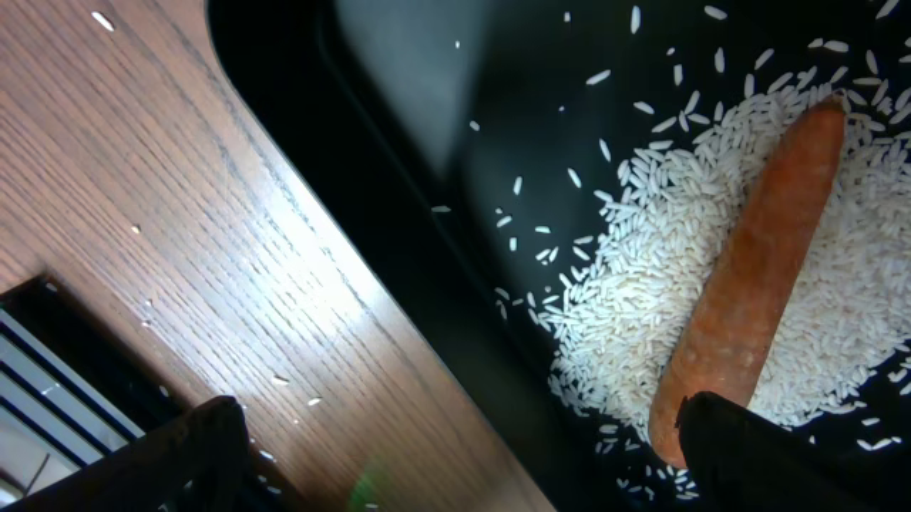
Would a rule saying the gripper must be to the right of the carrot at [726, 340], in the camera's view, be satisfied?
no
To push the carrot at [726, 340] off the nearer of the photo's left and right edges, which side of it do I poke, left or right?
left
